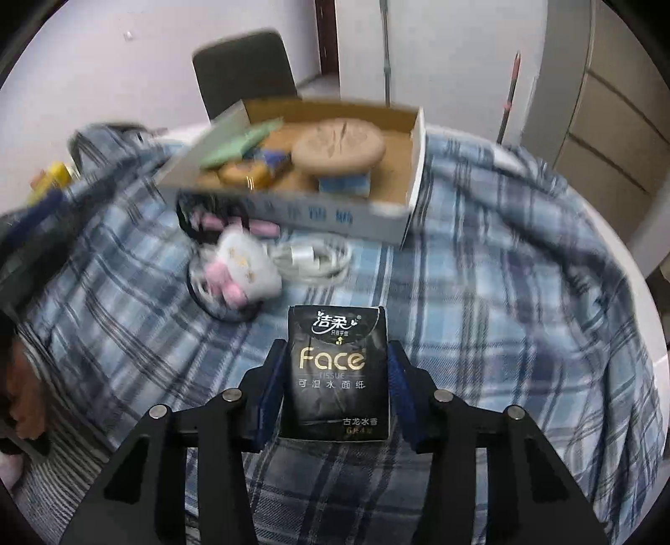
Q1. Estimate depth: point (509, 123). Give it in centimetres. Format: JSON
A1. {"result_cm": 86.0}

Q2. Depth of point (326, 64) from the viewer, in centimetres? Format: JSON
A2. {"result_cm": 287.2}

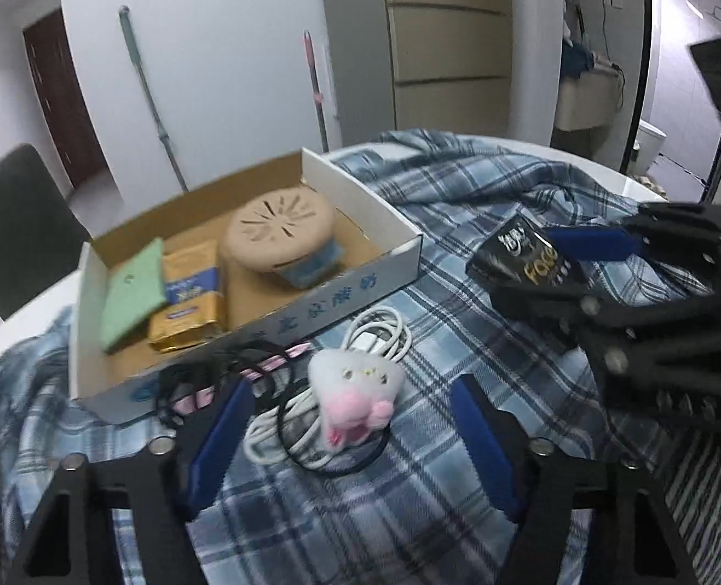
Q3. Estimate depth: point (71, 298). Give it in centimetres. Format: JSON
A3. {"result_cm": 26.5}

Q4. Depth of point (101, 228) from the viewer, in centimetres? Format: JSON
A4. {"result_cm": 197.1}

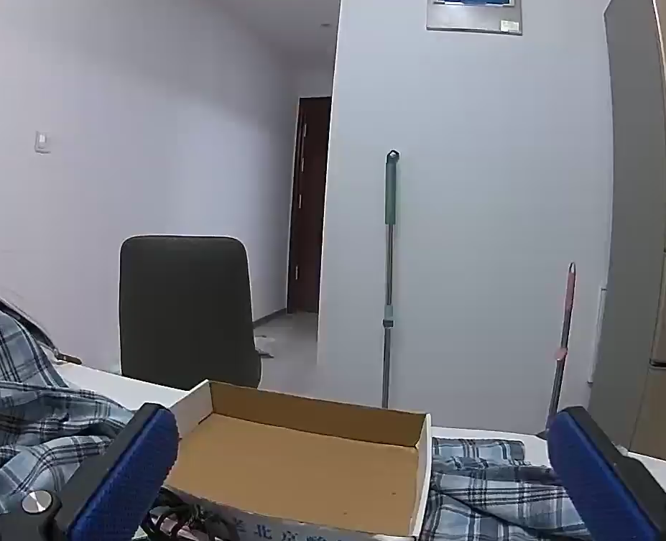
Q5. Estimate depth: point (440, 347). Give it in centimetres. Format: JSON
A5. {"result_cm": 141.4}

Q6. Depth of point (379, 278) from the viewer, in centimetres? Format: JSON
A6. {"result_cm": 146.0}

